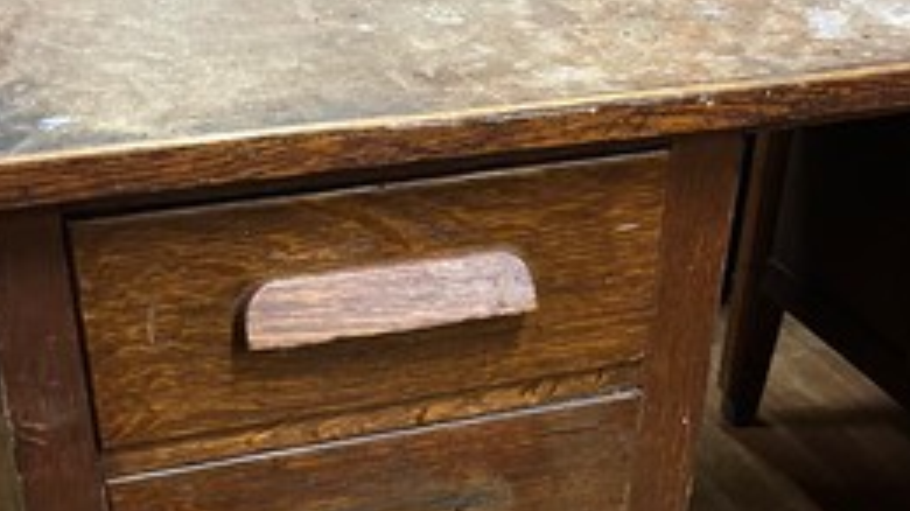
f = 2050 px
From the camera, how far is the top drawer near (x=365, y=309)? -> About 4.3 ft from the camera.
